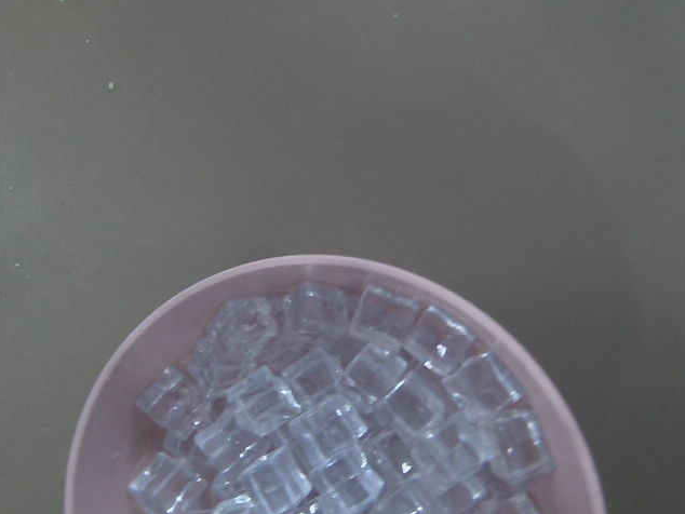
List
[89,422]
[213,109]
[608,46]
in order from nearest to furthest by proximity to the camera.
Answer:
1. [89,422]
2. [608,46]
3. [213,109]

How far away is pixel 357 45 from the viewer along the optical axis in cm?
28.8

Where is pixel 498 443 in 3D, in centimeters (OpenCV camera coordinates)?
(6.5, 7.7, 20.7)

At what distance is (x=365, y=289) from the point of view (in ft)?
0.71

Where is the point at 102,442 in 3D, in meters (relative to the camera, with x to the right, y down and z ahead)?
(-0.100, 0.077, 0.208)

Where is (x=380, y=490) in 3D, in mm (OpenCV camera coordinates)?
(16, 100, 214)

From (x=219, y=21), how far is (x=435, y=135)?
148mm

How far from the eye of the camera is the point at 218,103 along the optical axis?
30.0cm

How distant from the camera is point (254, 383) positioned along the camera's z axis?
22.9 cm

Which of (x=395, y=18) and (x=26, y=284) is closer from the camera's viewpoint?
(x=395, y=18)

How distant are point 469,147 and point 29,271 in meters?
0.28

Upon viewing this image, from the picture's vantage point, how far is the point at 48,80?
0.32 m

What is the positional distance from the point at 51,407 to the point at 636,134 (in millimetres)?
371

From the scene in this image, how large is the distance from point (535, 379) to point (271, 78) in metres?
0.22

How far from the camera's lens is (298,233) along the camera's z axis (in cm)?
28.9

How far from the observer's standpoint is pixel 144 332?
0.642 ft

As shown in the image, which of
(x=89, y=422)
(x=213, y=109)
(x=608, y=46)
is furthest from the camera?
(x=213, y=109)

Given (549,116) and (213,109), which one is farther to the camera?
(213,109)

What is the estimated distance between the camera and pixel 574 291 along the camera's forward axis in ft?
0.86

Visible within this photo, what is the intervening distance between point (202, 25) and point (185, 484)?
25.6 centimetres

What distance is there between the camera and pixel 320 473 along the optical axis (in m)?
0.22

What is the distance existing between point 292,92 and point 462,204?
11.8 centimetres
